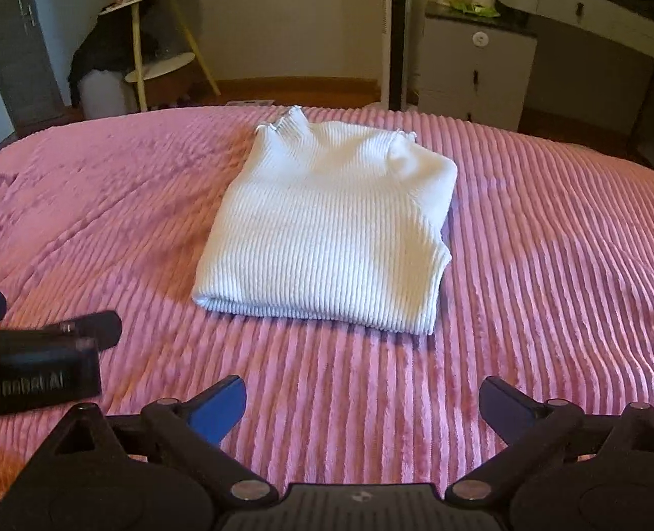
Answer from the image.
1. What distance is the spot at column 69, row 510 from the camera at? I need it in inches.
Approx. 1.7in.
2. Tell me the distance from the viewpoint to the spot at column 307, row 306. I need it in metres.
Approx. 0.273m.
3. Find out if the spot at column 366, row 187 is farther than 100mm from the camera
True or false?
True.
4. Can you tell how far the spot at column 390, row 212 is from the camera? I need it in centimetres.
Approx. 29.8cm.
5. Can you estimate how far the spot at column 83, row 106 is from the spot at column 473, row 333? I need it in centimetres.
Approx. 228.2cm.
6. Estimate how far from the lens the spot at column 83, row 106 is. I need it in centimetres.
Approx. 169.4cm.
